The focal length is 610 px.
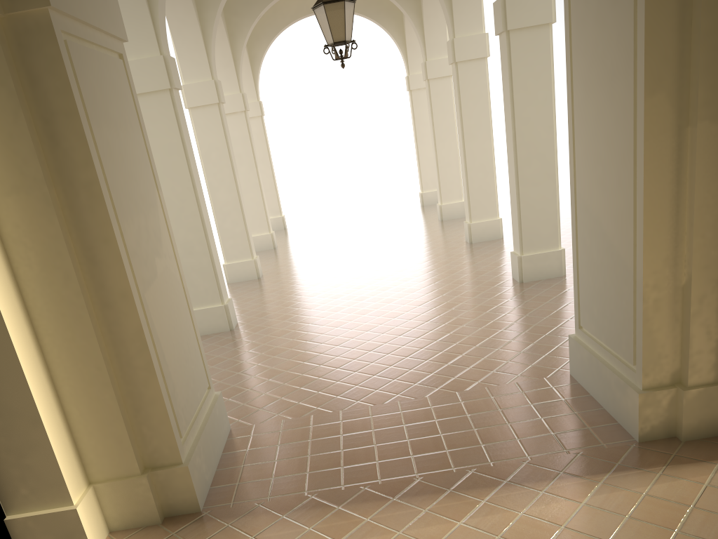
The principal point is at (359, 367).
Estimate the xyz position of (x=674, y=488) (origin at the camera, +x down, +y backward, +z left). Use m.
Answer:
(0.83, -4.21, -2.17)

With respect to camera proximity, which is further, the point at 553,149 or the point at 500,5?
the point at 553,149

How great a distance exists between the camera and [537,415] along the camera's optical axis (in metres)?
5.51

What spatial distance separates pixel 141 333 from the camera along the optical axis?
4.42m

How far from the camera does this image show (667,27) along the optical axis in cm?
385

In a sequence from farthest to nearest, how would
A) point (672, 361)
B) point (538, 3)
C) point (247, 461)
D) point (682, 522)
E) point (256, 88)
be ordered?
point (256, 88), point (538, 3), point (247, 461), point (672, 361), point (682, 522)

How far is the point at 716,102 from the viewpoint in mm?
3924

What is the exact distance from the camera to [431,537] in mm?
4132

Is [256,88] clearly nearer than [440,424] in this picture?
No

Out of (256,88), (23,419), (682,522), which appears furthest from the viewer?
(256,88)

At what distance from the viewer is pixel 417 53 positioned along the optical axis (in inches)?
741

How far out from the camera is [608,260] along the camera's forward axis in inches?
195

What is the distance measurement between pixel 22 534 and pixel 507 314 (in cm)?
623

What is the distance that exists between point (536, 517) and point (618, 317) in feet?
6.05

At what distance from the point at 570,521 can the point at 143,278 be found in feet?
11.4

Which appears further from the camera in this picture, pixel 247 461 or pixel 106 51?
pixel 247 461

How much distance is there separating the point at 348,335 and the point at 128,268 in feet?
14.8

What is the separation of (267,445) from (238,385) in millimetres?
1798

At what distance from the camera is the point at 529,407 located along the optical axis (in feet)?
18.7

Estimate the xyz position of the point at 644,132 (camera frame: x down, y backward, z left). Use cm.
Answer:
(-156, -407, -189)

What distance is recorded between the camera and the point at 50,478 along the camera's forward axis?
4348 mm

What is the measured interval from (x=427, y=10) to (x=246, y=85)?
21.5 ft

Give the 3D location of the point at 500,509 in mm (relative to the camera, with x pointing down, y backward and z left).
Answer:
(993, -4308, -991)
